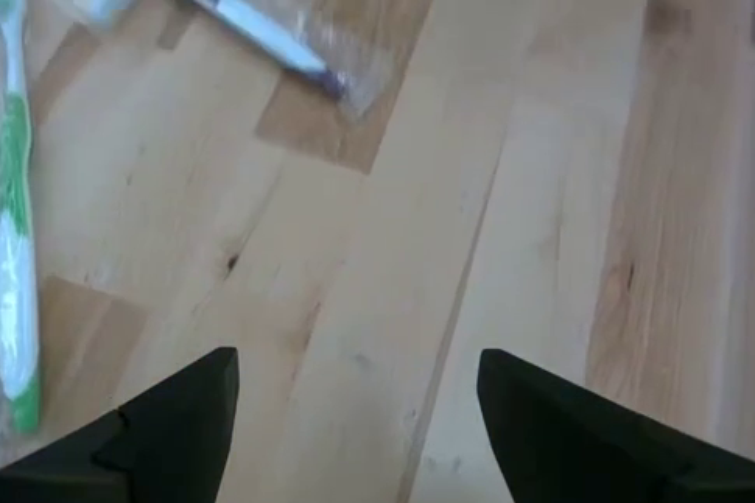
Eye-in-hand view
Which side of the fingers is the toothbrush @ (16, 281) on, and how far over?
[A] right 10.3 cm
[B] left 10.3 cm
B
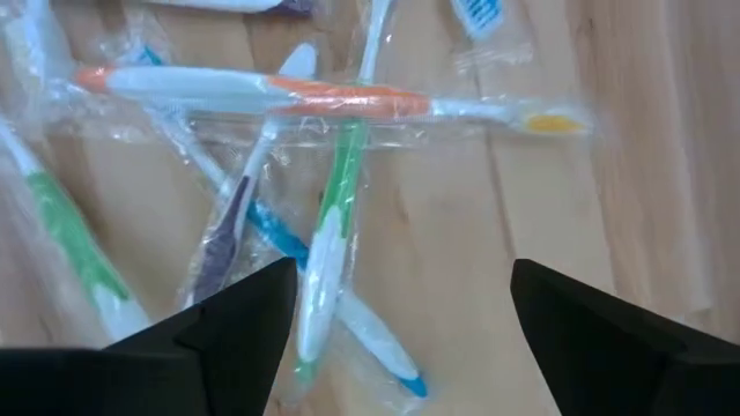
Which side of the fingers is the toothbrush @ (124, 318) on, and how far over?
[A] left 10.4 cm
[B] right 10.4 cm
A
